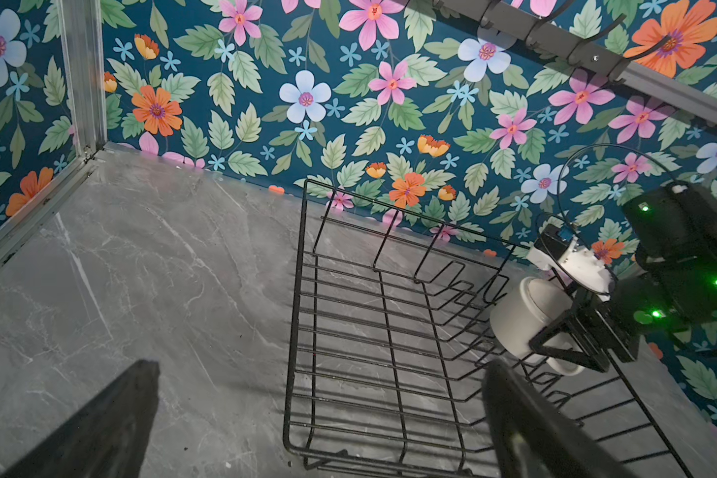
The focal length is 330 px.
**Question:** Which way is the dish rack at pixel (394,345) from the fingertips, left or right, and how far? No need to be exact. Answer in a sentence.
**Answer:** Lining my fingers up with the dish rack at pixel (394,345) takes a sideways move of 0.11 m to the right.

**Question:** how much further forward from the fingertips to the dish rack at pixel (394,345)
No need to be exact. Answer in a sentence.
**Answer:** To be level with the dish rack at pixel (394,345), the gripper must still advance 0.27 m.

